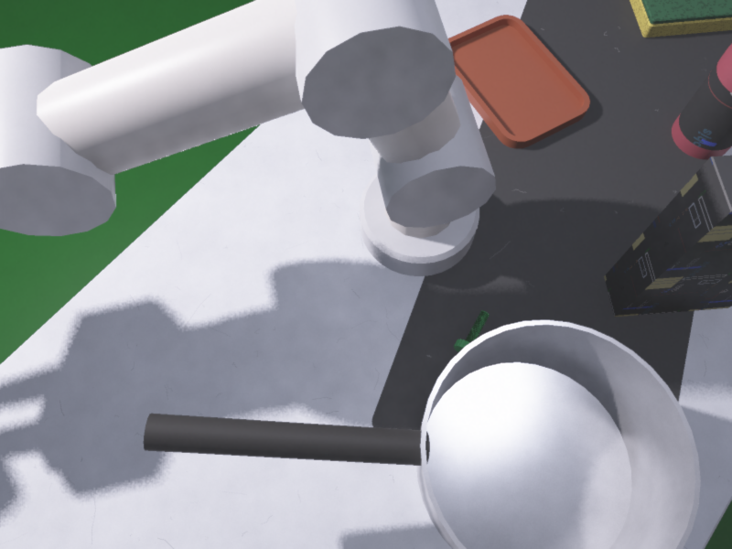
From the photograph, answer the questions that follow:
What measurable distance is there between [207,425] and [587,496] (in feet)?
0.931

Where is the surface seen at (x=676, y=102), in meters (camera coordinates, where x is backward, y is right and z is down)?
(-0.582, 0.308, -0.170)

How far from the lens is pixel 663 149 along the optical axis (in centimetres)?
56.1

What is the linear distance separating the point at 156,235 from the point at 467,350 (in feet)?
1.016

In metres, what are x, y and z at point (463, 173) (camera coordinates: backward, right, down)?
(-0.384, 0.064, -0.066)

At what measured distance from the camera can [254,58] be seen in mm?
296

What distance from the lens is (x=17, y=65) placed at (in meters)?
0.340

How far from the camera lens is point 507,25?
62.3cm

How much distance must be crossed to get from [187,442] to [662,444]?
1.017 ft

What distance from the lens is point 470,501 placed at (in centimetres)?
43.7

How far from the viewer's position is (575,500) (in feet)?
1.431

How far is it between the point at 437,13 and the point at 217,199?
320 millimetres

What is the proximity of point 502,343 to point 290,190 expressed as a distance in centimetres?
24.9

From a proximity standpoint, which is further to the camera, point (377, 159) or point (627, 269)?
point (627, 269)

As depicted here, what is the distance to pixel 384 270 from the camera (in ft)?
1.700

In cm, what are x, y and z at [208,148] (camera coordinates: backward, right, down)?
(-152.9, -41.1, -32.8)

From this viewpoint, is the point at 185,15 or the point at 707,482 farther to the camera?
the point at 185,15

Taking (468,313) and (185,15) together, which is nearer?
(468,313)

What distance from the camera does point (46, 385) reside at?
0.484m

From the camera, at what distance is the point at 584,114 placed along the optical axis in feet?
1.876

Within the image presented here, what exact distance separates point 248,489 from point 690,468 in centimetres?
30.6

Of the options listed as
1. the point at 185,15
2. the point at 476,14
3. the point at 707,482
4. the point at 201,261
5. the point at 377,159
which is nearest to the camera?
the point at 377,159

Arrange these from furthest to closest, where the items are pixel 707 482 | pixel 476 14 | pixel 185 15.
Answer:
1. pixel 185 15
2. pixel 476 14
3. pixel 707 482
